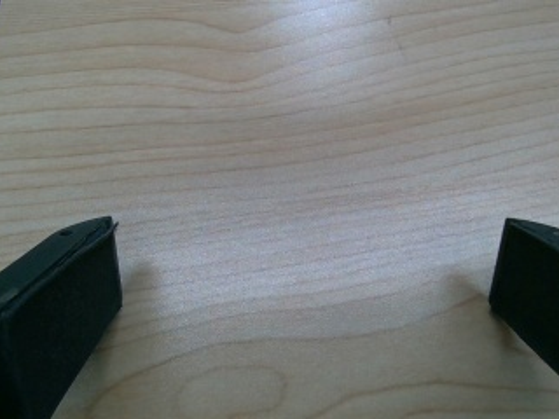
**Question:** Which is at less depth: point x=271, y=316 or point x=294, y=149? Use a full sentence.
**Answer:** Between point x=271, y=316 and point x=294, y=149, the one closer to the camera is point x=271, y=316.

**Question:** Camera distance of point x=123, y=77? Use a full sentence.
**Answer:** Seen from the camera, point x=123, y=77 lies at a depth of 0.130 m.

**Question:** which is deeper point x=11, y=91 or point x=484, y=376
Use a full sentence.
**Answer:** Of point x=11, y=91 and point x=484, y=376, the one with the larger depth is point x=11, y=91.

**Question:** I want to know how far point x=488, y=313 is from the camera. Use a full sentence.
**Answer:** From where the picture was taken, point x=488, y=313 is about 0.097 m away.

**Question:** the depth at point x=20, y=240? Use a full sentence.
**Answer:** Looking through the camera, point x=20, y=240 is about 0.104 m away.

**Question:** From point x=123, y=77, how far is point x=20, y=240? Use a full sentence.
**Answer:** The distance separating point x=123, y=77 and point x=20, y=240 is roughly 0.063 m.

